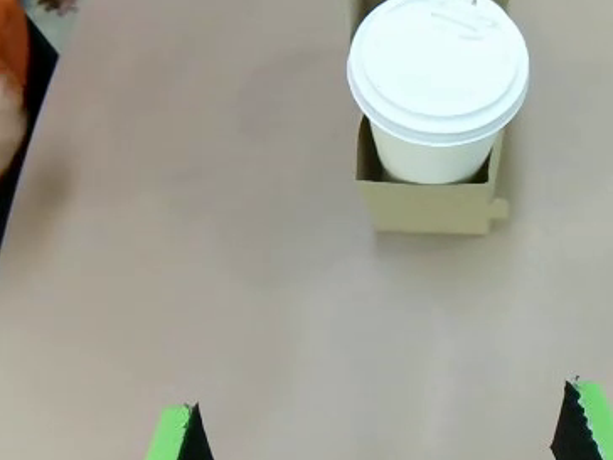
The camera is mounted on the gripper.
Input: what is distance of point <248, 339> to the camera
Measure in millimeters.
Output: 452
Input: Looking at this photo, what's the depth of point <531, 393>? Measure in millimeters.
Output: 384
Input: How far from the camera would you say point <418, 142> is? Measure in millimeters.
Output: 290
Input: Distance, point <531, 393> to point <418, 142>? Measure in millimeters.
Output: 205
